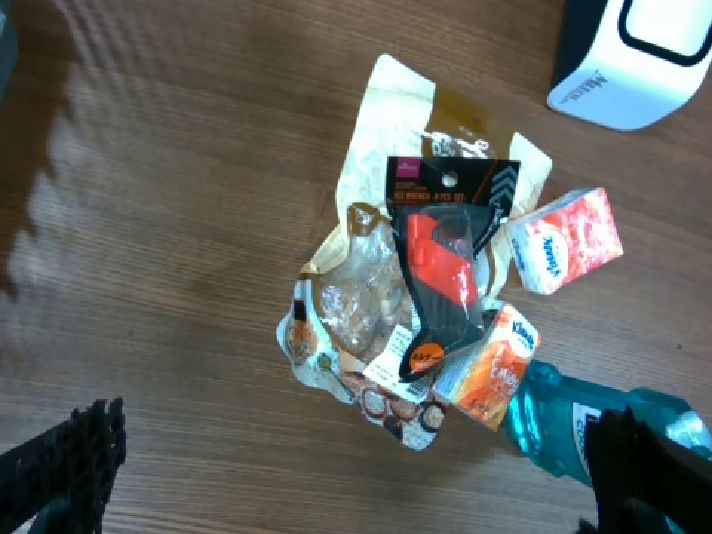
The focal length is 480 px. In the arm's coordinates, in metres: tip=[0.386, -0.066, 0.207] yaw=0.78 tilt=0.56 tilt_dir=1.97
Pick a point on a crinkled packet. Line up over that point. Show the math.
Crinkled packet: at (349, 325)
Going straight down, the gripper lands at: (271, 341)
Offset right in the image: about 0.044 m
Offset up in the image: about 0.012 m
Image right, in the arm's axes = (cos(yaw), sin(yaw)) = (cos(0.78), sin(0.78)) = (0.711, 0.703)
Image up, in the arm's axes = (-sin(yaw), cos(yaw)) = (-0.703, 0.711)
Move = offset right * image right + offset up * image up = 0.044 * (0.711, 0.703) + 0.012 * (-0.703, 0.711) = (0.023, 0.039) m
New position = tip + move = (0.386, -0.066) + (0.023, 0.039) = (0.409, -0.027) m
Distance to move = sqrt(0.023^2 + 0.039^2) = 0.045 m
Lined up before the move (within 0.02 m)? 0.045 >= 0.02, so no
